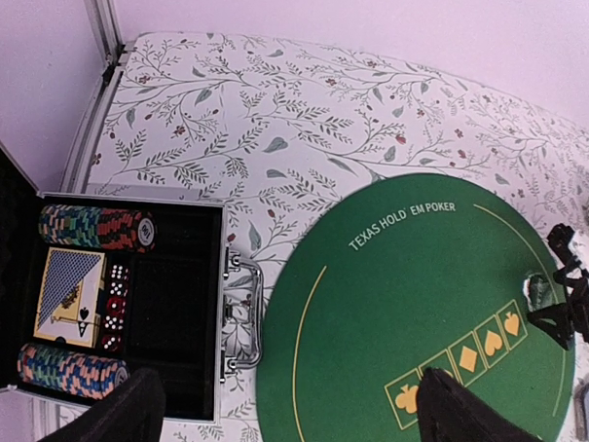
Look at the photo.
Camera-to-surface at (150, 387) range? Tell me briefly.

Somewhere near 85 mm.

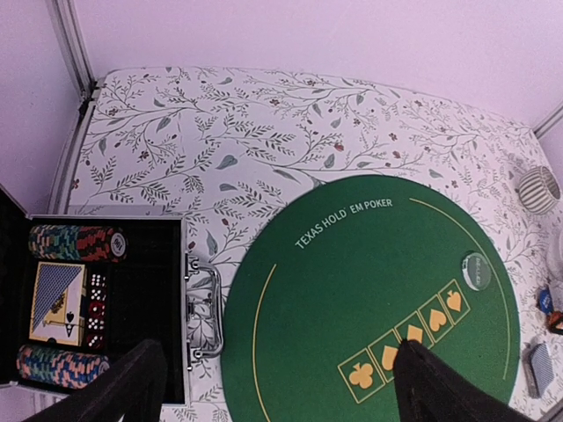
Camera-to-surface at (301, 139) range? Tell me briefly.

Somewhere near 442 mm.

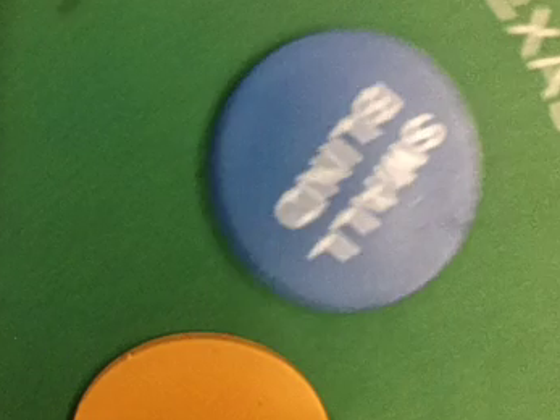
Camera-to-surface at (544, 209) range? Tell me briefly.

Somewhere near 103 mm.

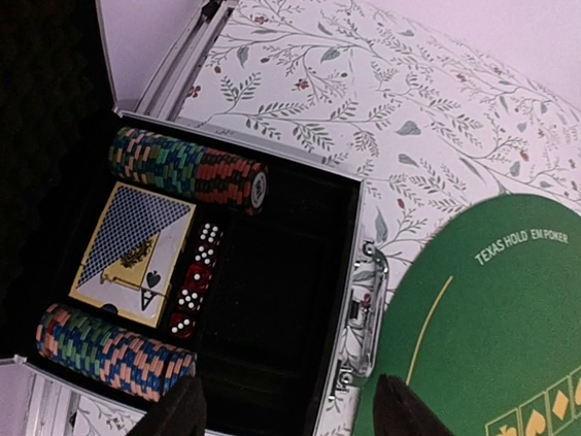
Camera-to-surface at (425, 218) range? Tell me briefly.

Somewhere near 304 mm.

